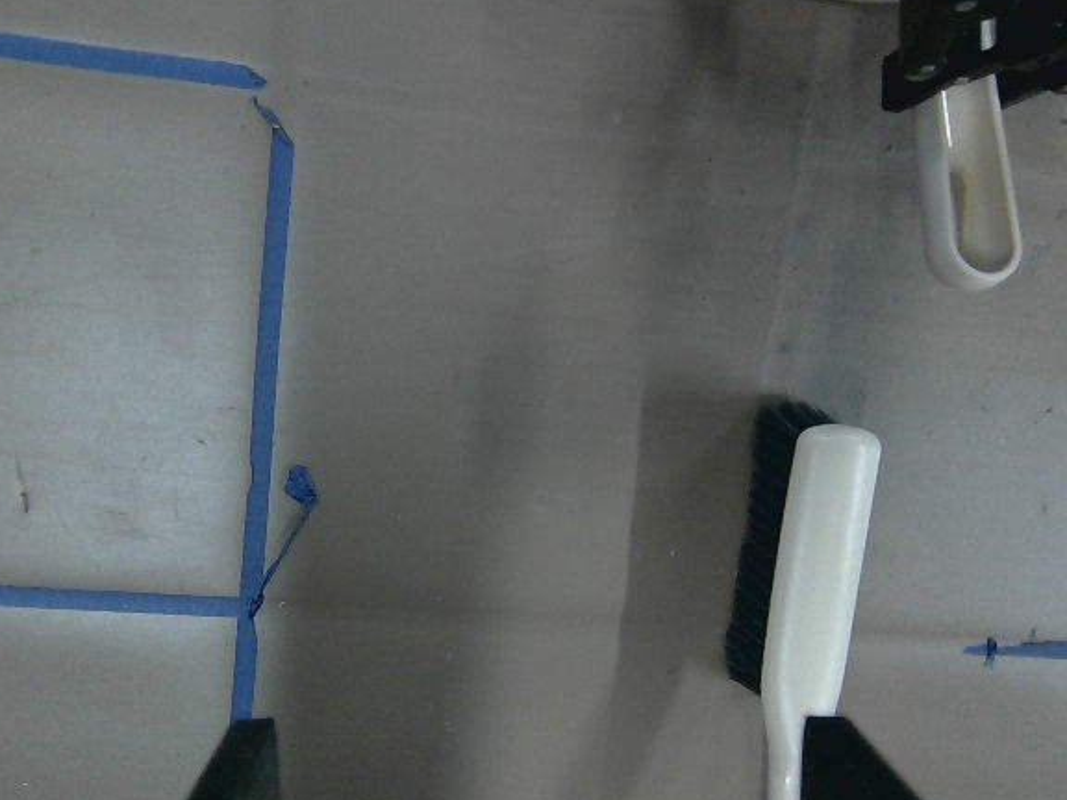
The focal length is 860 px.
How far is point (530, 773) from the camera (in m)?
0.437
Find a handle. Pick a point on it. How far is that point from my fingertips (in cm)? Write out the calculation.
Where the fingertips would meet: at (545, 735), depth ≈ 16.0 cm
Handle: at (834, 469), depth ≈ 37.1 cm
Ahead = object depth − fingertip depth = 37.1 − 16.0 = 21.1 cm
Right of the fingertips ≈ 14.1 cm
Down from the fingertips ≈ -3.8 cm
Distance = √(ahead² + right² + down²) = √(21.1² + 14.1² + (-3.8)²) = 25.7 cm
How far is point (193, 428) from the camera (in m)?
0.390
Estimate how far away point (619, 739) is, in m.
0.441
